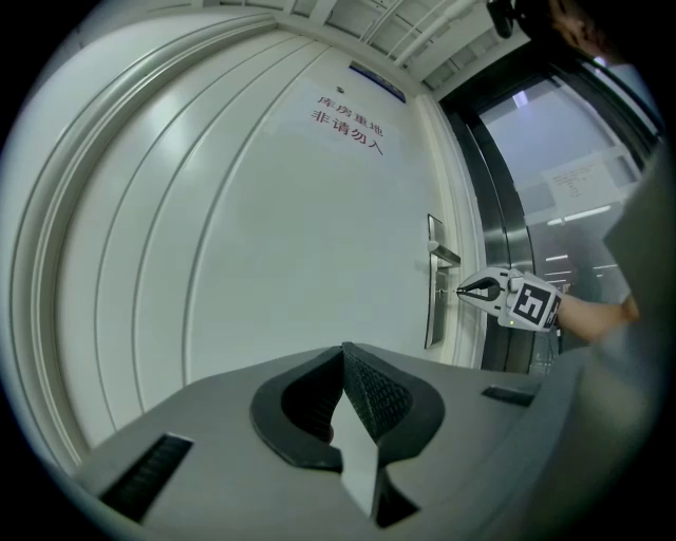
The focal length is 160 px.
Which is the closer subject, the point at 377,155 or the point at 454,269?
the point at 377,155

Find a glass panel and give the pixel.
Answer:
(570, 210)

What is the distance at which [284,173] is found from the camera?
21.6 centimetres

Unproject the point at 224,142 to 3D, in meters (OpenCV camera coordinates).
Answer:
(-0.181, -0.198, 0.174)

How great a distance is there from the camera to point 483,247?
51.0 centimetres

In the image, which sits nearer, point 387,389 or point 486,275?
point 387,389

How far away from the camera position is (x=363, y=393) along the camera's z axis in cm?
8.0

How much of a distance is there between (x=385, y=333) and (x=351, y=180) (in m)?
0.288

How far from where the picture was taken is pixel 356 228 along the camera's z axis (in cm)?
26.5

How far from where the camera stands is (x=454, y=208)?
409mm

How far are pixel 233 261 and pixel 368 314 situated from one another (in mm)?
212

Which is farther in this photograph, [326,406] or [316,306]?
[316,306]

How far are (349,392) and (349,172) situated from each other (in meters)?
0.323

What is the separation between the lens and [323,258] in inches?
9.08

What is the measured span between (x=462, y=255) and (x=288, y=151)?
0.481m

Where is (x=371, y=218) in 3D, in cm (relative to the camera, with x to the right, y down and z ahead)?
(5.6, -9.4, 28.4)

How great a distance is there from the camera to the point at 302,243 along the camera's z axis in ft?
0.717

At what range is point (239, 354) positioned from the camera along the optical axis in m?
0.162
